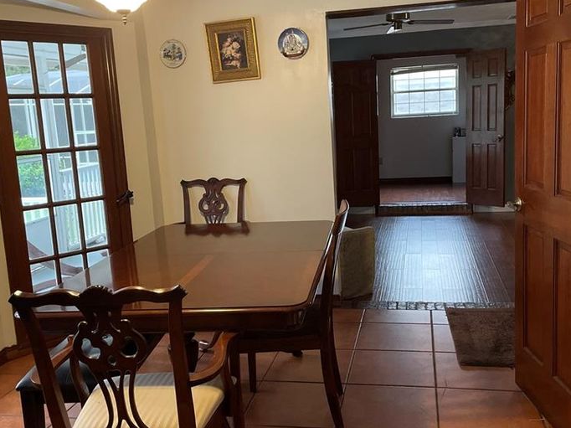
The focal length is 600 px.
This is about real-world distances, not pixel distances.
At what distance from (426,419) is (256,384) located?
848 mm

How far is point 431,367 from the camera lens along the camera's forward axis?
3090mm

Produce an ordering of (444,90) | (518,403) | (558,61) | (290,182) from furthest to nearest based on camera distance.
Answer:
(444,90) > (290,182) > (518,403) > (558,61)

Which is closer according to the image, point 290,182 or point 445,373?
point 445,373

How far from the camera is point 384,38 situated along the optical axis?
7995 millimetres

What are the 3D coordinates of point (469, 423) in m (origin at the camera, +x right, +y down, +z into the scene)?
(0.78, 0.89, 2.52)

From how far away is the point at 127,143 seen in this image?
402 cm

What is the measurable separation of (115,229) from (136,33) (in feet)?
4.32

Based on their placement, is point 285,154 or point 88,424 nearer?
point 88,424

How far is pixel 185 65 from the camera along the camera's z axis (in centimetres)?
410

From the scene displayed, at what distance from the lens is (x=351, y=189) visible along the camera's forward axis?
7712 millimetres

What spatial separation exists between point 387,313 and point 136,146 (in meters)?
2.01

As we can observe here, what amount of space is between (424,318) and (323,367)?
1476mm

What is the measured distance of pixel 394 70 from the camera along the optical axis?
31.4 feet

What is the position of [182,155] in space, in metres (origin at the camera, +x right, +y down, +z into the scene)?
(-0.73, -0.41, 4.24)

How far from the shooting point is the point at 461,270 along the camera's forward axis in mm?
4940

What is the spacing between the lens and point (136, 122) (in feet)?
13.3

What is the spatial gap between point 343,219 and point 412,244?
364cm

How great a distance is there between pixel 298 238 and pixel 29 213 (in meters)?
1.71

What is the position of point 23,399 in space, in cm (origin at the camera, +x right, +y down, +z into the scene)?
(-96, 68, 220)

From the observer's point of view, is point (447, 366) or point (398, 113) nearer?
point (447, 366)

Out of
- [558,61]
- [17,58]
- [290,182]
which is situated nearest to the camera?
[558,61]

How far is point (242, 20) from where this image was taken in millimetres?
3944
